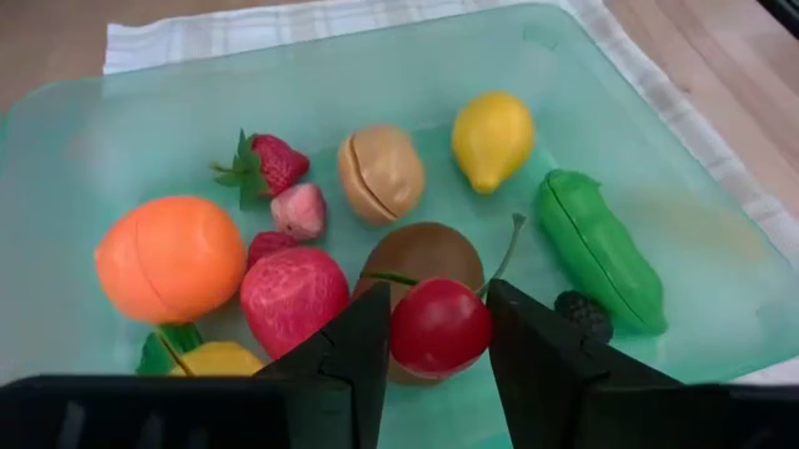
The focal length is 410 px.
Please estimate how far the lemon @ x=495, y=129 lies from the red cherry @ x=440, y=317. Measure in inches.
5.4in
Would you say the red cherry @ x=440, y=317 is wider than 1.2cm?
yep
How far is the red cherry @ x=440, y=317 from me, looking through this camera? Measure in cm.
9.1cm
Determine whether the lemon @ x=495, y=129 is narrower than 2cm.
nope
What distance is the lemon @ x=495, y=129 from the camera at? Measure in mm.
202mm
